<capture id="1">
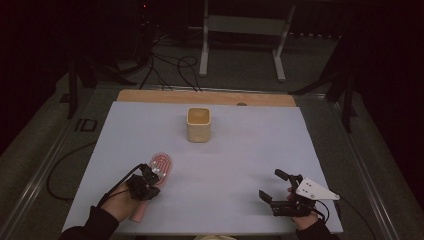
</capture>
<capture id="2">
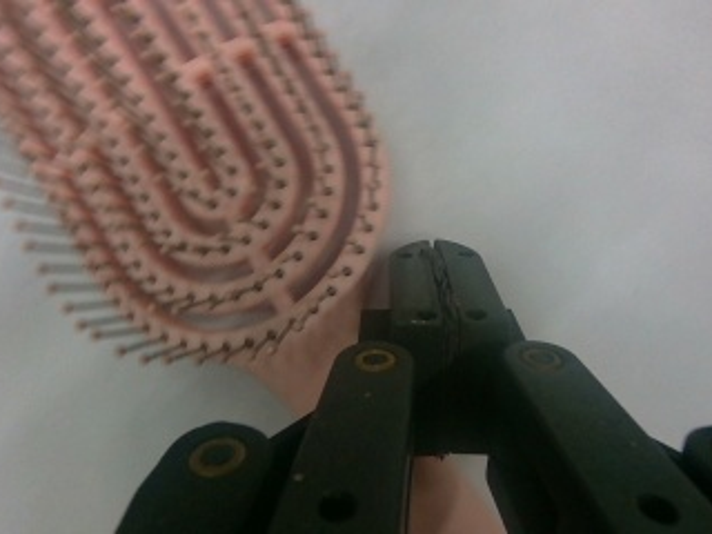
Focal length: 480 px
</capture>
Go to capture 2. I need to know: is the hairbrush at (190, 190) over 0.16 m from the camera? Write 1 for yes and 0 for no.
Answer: 0
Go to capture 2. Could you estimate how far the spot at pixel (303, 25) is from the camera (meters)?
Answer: Looks like 0.107 m.
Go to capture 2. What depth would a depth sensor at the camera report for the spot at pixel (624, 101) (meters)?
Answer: Maybe 0.112 m.
